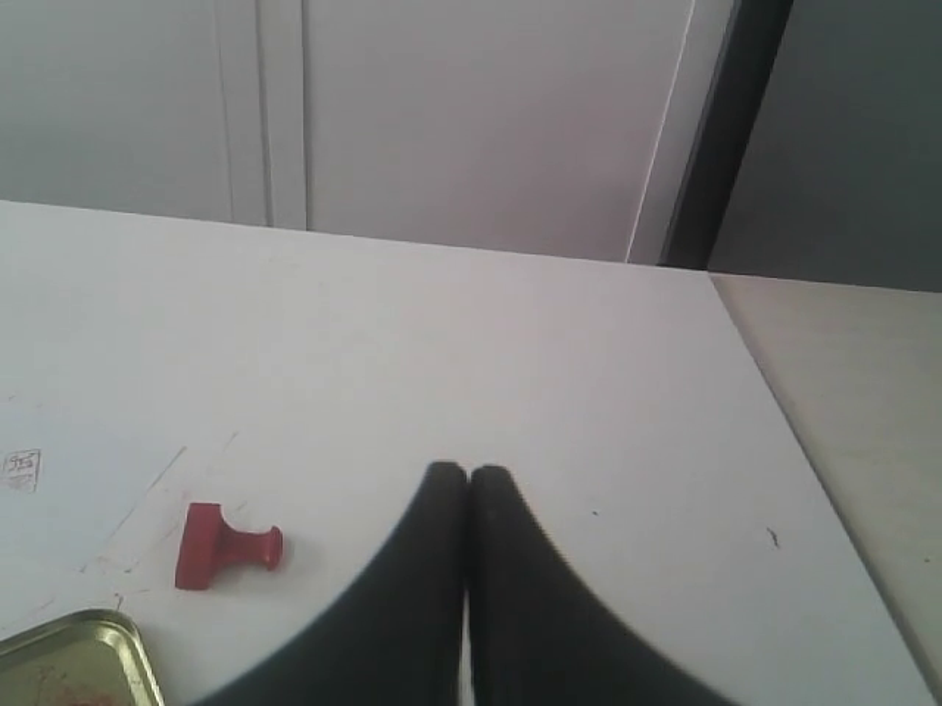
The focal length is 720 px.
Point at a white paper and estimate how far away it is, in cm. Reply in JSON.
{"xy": [58, 487], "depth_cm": 44.5}
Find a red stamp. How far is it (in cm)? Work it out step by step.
Position in the image: (225, 546)
Edge pixels: (182, 543), (280, 561)
Size in pixels = √((280 − 182)² + (561 − 543)²) = 100 px
Real size ≈ 5.3 cm
Distance = focal length × real size / size in pixels = 720 × 5.3 / 100 = 38.2 cm
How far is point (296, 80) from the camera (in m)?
0.844
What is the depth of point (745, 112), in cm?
85.3
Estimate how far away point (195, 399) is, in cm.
52.3
